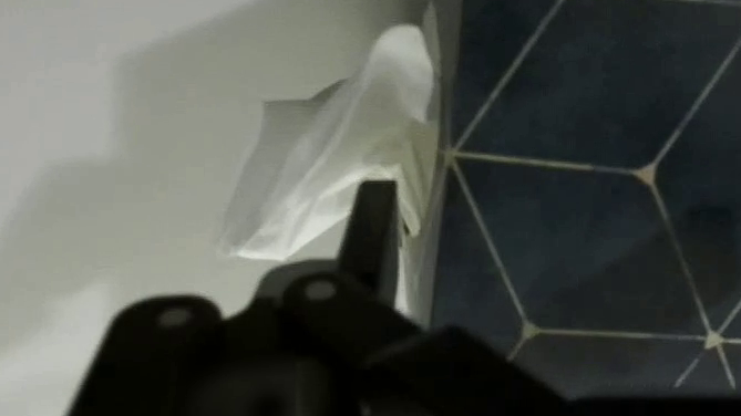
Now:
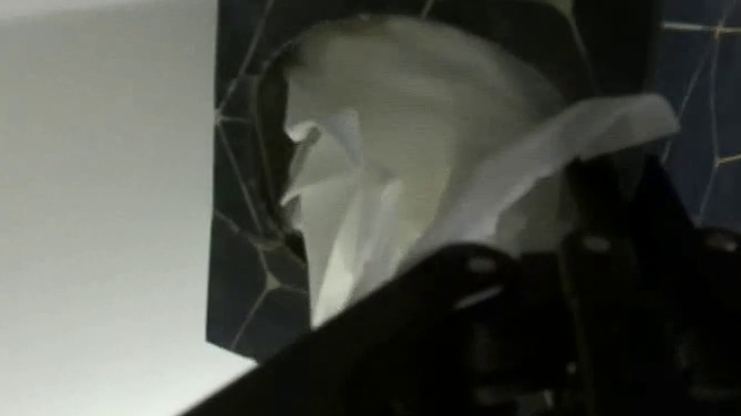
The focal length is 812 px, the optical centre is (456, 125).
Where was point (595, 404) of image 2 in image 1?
on the gripper
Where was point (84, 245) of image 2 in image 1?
hidden
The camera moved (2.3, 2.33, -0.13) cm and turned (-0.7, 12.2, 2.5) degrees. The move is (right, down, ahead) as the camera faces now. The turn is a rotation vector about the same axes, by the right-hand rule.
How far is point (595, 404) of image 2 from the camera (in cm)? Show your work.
In image 1: it moves with the camera, so can't triangulate
Depth by eye ≈ 8.5 cm
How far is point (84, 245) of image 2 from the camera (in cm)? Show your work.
In image 1: hidden, so can't triangulate
Depth by eye ≈ 27.2 cm
